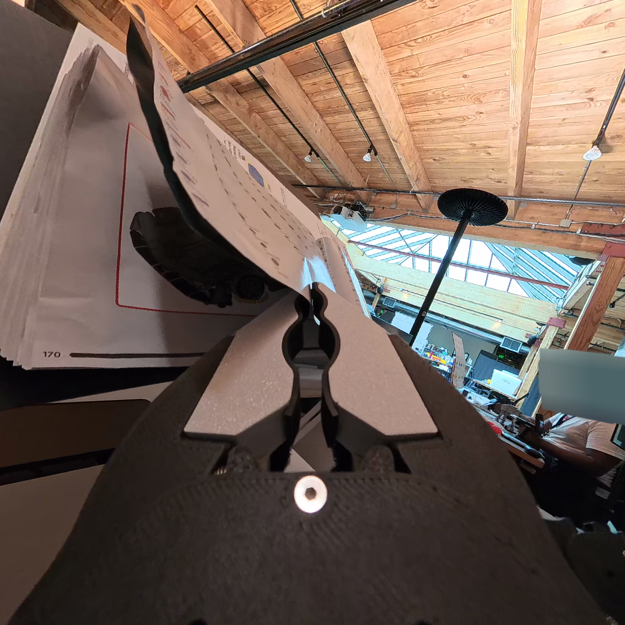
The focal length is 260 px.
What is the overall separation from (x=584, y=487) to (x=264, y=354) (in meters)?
2.377

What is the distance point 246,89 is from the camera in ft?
12.797

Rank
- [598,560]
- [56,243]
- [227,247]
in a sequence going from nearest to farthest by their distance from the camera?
[227,247], [56,243], [598,560]

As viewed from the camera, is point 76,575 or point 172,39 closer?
point 76,575

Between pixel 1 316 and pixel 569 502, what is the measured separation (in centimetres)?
248.7

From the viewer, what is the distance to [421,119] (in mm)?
3152

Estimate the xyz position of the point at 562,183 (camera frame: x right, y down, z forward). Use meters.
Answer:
(3.048, -1.577, 3.203)

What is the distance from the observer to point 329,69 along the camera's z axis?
290.1 cm

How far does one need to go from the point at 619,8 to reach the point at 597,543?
316.2 centimetres

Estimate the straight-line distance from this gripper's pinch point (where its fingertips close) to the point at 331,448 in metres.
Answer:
0.416

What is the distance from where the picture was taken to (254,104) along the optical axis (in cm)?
415.3

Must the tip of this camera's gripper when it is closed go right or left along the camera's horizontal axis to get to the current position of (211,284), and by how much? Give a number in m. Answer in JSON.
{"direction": "left", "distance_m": 0.068}

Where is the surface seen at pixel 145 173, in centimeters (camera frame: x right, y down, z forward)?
(-11.1, -9.3, 17.5)

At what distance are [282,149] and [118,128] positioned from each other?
220.54 inches

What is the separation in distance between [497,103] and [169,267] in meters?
3.700

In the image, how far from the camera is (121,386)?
12.8 cm

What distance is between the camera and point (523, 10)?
1663 millimetres

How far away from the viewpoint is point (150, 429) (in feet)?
0.212

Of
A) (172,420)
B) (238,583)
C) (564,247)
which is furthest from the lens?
(564,247)

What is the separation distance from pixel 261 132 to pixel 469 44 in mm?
3281

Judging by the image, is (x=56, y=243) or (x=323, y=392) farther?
(x=56, y=243)

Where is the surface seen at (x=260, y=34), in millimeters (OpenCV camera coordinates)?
(-562, -3027, 2857)

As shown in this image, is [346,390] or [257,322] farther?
[257,322]

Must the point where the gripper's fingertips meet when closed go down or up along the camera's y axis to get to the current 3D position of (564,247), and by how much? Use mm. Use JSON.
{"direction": "up", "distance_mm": 840}

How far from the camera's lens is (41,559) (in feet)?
0.584

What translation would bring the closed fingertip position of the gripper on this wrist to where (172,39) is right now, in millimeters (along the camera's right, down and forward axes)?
(-1761, -3409, 3142)

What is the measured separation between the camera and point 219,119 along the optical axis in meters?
4.964
